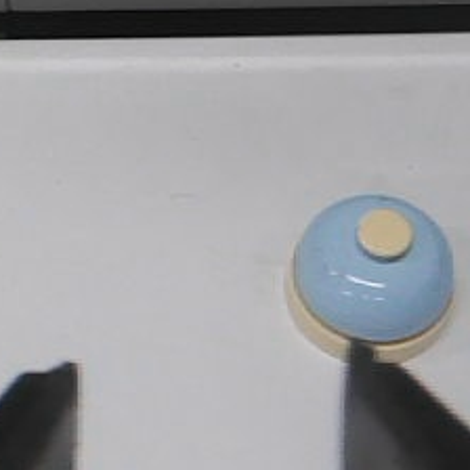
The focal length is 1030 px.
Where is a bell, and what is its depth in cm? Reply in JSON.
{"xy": [374, 278], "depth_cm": 36.6}
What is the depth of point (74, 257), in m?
0.41
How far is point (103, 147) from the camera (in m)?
0.44
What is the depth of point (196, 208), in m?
0.42
